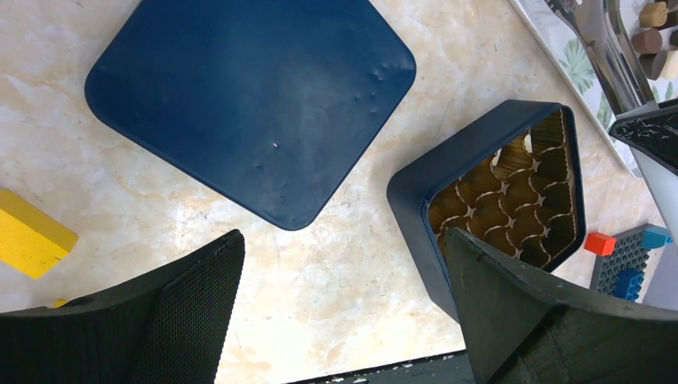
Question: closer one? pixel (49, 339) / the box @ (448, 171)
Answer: pixel (49, 339)

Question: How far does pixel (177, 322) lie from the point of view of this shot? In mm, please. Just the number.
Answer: 89

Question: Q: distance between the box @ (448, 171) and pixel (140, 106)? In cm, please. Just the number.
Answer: 23

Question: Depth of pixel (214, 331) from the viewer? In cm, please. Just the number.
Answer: 11

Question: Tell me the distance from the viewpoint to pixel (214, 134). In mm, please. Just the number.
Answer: 246

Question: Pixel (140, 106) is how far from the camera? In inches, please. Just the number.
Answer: 9

